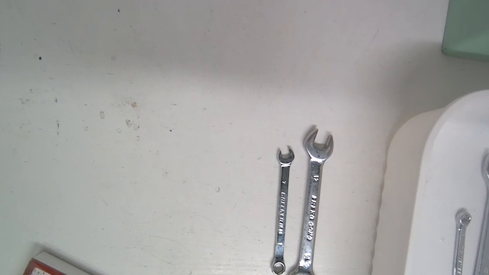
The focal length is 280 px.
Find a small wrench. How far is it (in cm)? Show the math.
Pixel: (285, 160)
Opposite edges: (279, 274), (285, 156)
Span in pixels = sqrt((285 - 279)^2 + (274 - 156)^2) = 118 px
Physical span ≈ 10.5 cm
Distance = focal length * physical span / span in pixels = 280 * 10.5 / 118 = 24.9 cm
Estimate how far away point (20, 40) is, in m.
0.219
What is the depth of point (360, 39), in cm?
24.4
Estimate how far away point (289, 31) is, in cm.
23.8
